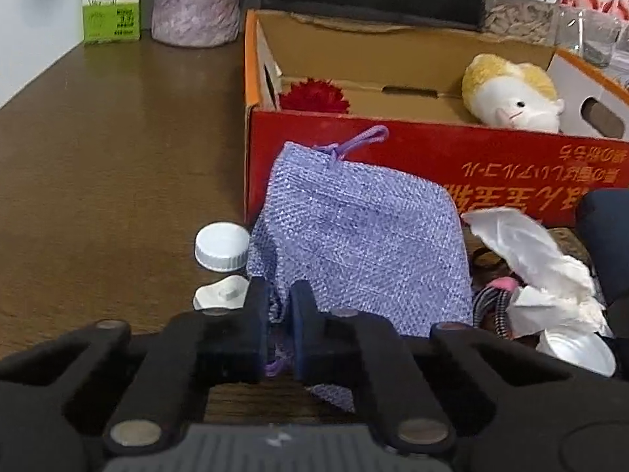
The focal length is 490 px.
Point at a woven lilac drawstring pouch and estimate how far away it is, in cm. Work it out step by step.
Pixel: (374, 238)
Edge pixels: (259, 216), (462, 237)
Size in the image = sqrt((462 - 259)^2 + (237 - 216)^2) = 204 px
Physical size ≈ 8.0 cm
Distance from the camera = focal length * physical size / size in the image = 490 * 8.0 / 204 = 19.2 cm
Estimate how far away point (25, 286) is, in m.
0.220
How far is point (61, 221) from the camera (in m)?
0.267
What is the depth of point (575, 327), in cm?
18.4
